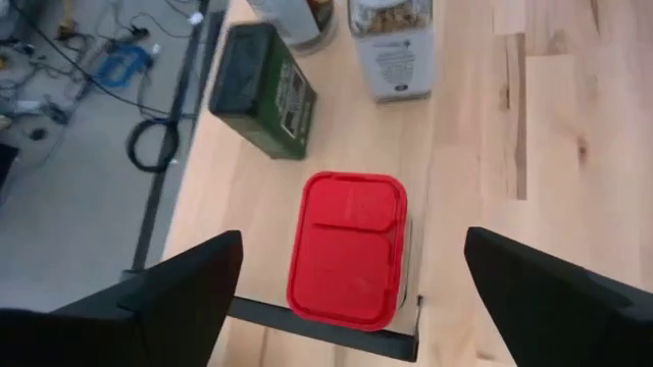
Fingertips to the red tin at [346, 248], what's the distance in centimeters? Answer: 3cm
